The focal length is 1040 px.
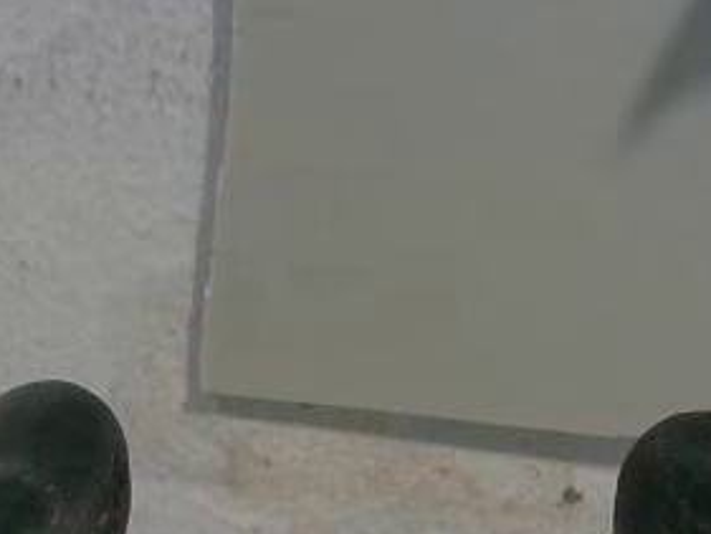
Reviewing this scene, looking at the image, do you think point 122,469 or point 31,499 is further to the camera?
point 122,469

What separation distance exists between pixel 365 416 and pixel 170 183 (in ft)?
0.232

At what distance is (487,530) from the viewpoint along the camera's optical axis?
0.253 m

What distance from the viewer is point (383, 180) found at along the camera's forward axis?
0.220 meters

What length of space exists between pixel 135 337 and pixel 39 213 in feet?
0.116

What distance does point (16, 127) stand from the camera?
0.220m

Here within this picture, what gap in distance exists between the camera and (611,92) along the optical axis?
8.30 inches

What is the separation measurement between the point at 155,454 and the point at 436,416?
69 mm

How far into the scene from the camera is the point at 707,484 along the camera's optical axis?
0.089 m

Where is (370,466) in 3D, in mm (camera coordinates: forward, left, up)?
(247, -4, -49)

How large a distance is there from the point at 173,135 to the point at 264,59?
0.026 m

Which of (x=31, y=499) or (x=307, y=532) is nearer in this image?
(x=31, y=499)

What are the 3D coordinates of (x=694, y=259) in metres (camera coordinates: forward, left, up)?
(0.223, -0.072, 0.001)

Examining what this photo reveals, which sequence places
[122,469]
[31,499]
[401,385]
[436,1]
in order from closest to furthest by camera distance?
[31,499], [122,469], [436,1], [401,385]

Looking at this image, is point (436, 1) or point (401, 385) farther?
point (401, 385)

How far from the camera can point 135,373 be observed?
24.0 centimetres

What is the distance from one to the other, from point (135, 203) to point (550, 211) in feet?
0.292

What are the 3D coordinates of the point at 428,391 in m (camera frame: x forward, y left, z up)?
(0.238, -0.017, -0.029)

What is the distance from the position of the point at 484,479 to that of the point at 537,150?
8.1cm

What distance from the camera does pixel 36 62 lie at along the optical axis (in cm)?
21.5

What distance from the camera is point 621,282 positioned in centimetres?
22.6

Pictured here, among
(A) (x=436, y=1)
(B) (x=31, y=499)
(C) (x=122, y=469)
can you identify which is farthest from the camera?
(A) (x=436, y=1)

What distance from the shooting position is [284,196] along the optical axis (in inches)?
8.74
